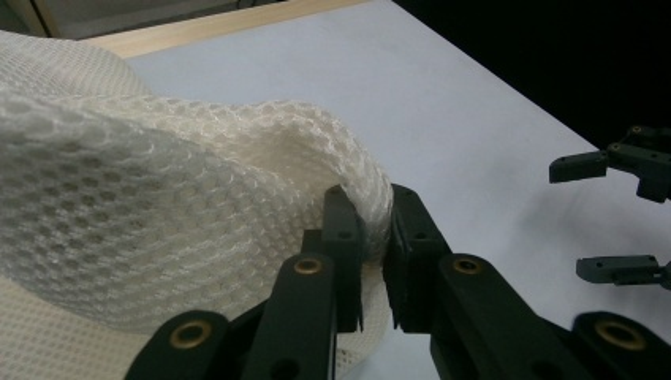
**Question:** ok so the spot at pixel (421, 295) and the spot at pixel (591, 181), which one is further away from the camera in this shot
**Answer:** spot at pixel (591, 181)

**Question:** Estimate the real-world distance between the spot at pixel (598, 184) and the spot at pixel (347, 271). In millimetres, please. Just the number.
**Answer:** 384

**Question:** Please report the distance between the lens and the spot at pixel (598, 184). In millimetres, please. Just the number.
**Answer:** 349

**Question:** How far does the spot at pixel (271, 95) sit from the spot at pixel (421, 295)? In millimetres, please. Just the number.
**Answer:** 276

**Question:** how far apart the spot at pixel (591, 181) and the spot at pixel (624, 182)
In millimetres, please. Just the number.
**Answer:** 42

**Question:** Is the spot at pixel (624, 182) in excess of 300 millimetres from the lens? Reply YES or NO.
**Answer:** YES

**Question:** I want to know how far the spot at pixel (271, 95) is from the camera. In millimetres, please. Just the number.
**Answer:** 318

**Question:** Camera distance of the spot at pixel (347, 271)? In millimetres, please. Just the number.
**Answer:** 77

